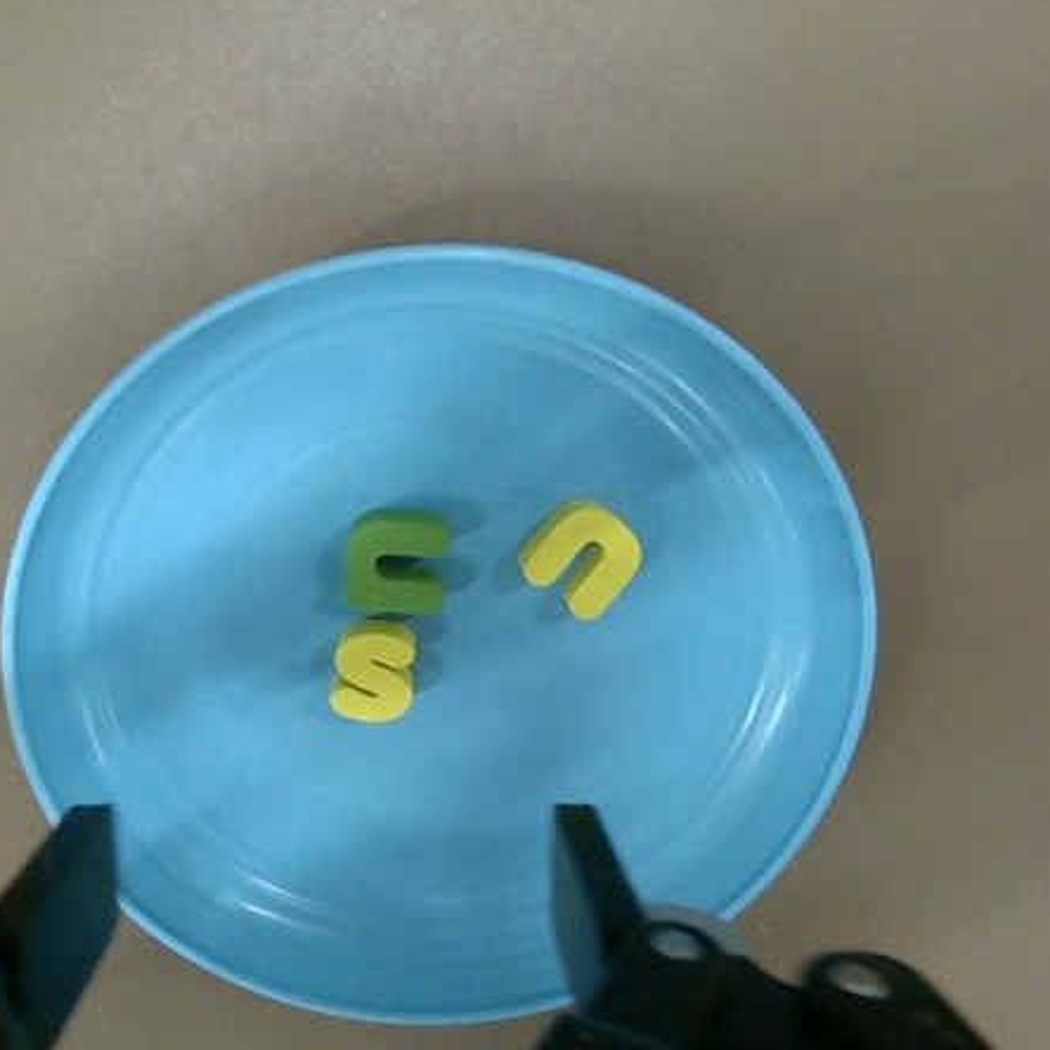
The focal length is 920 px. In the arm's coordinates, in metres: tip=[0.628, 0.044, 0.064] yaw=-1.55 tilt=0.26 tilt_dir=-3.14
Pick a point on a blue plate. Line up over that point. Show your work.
Blue plate: pixel (334, 861)
Going straight down, the gripper lands at: (349, 674)
Error right in the image: about -0.005 m
Error up in the image: about -0.056 m
Image right, in the arm's axes = (cos(yaw), sin(yaw)) = (cos(-1.55), sin(-1.55)) = (0.021, -1.000)
Image up, in the arm's axes = (-sin(yaw), cos(yaw)) = (1.000, 0.021)
Move = error right * image right + error up * image up = -0.005 * (0.021, -1.000) + (-0.056) * (1.000, 0.021) = (-0.056, 0.004) m
Target = tip + move = (0.628, 0.044) + (-0.056, 0.004) = (0.572, 0.048) m
Length of the move = sqrt((-0.056)^2 + 0.004^2) = 0.056 m
Lined up before the move (within 0.02 m)? 0.056 >= 0.02, so no
